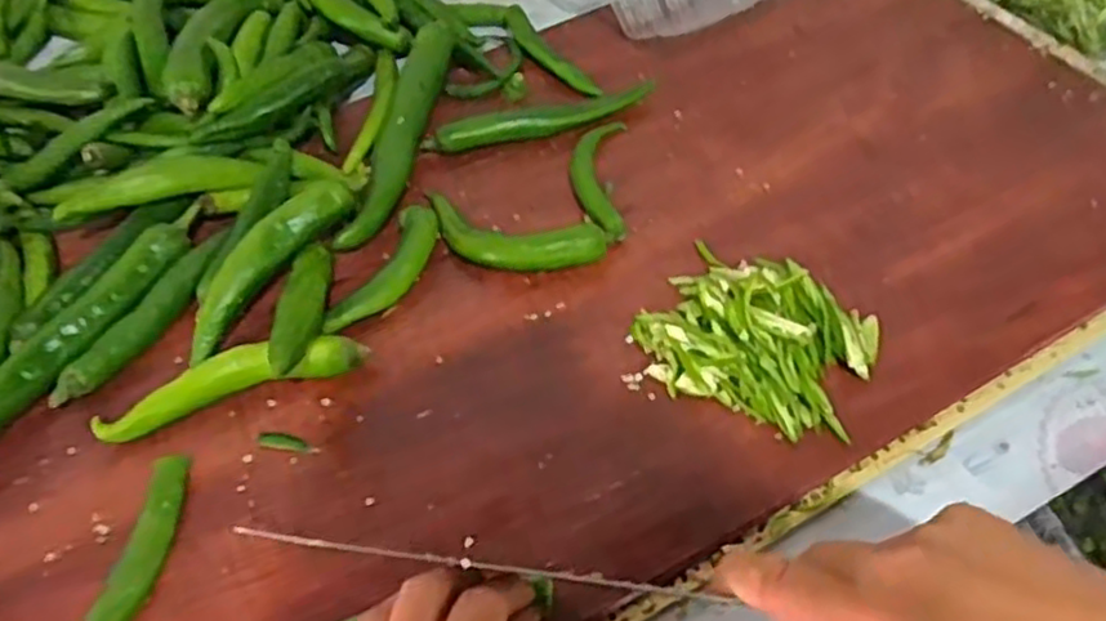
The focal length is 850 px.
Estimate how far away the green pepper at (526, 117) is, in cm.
54.2
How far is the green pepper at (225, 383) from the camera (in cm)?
43.2
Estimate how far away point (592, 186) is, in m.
0.505
